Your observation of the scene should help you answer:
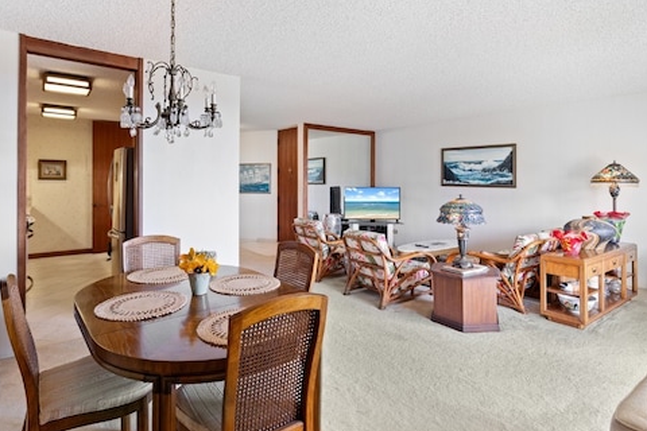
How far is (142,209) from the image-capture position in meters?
3.40

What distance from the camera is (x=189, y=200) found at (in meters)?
3.68

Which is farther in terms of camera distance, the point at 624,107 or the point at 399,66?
the point at 624,107

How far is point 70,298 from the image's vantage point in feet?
13.9

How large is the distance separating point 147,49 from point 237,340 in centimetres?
284

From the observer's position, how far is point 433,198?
22.2ft

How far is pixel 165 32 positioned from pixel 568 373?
3.74m

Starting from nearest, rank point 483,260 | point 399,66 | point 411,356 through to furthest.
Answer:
point 411,356
point 399,66
point 483,260

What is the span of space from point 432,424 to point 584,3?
2597 mm

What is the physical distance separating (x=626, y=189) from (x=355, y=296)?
141 inches

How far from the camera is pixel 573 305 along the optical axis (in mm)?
3747

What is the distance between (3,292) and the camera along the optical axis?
4.61 ft

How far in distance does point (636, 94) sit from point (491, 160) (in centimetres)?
186

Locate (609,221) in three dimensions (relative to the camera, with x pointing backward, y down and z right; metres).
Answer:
(-4.54, 0.05, 3.31)

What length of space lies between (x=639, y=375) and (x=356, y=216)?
4299 mm

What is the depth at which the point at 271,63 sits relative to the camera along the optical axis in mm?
3426

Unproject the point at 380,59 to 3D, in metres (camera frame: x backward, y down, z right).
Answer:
(-3.33, -1.41, 0.51)

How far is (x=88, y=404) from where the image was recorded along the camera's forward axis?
5.01ft

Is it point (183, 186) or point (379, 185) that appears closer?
point (183, 186)

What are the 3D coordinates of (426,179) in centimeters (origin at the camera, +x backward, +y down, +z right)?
(-684, -66, 183)

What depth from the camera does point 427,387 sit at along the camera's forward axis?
2.51 m

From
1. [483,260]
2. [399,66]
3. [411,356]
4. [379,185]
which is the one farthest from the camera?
[379,185]

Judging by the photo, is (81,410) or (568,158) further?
(568,158)
